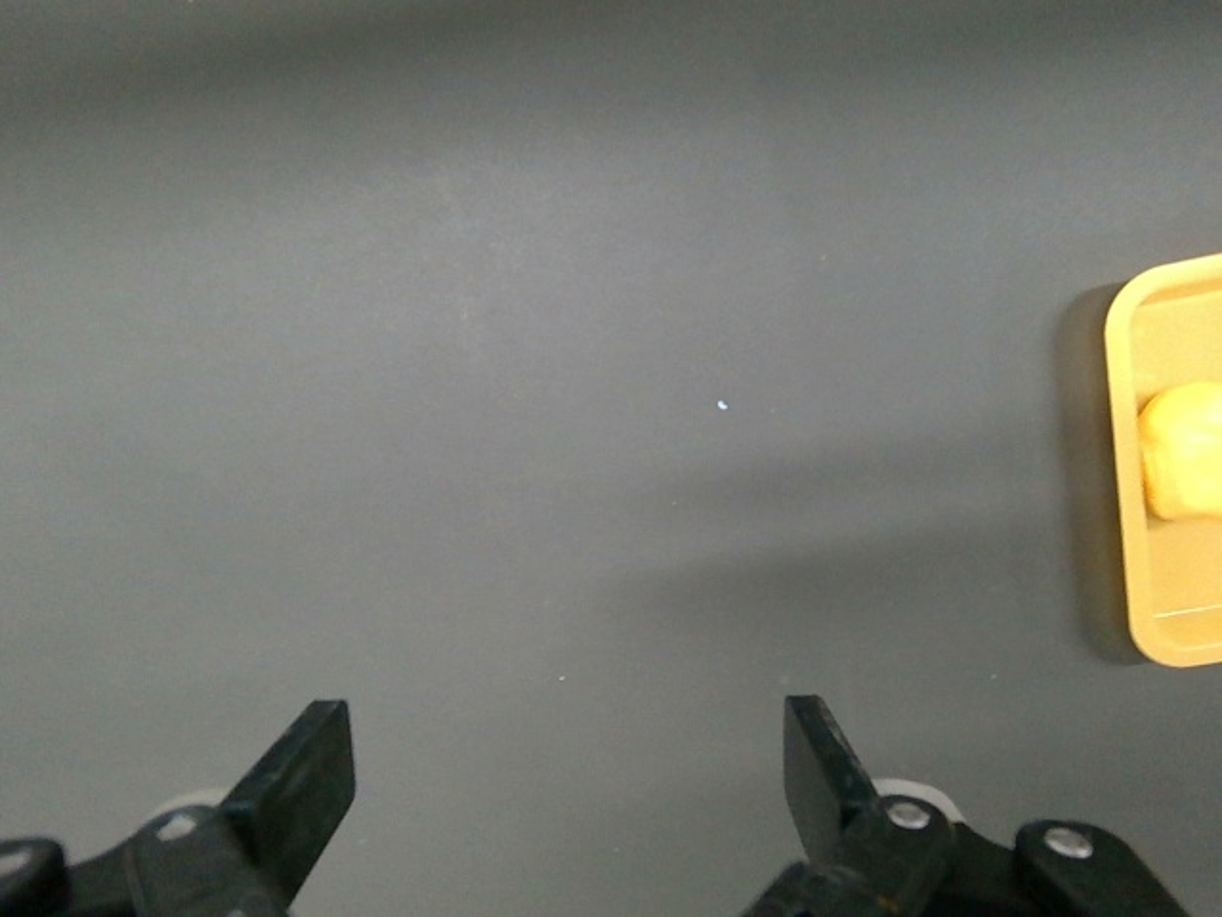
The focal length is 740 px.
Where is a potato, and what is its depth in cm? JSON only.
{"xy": [1184, 446], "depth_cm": 44.3}
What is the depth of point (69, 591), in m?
0.537
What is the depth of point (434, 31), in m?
0.460
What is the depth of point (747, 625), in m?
0.523
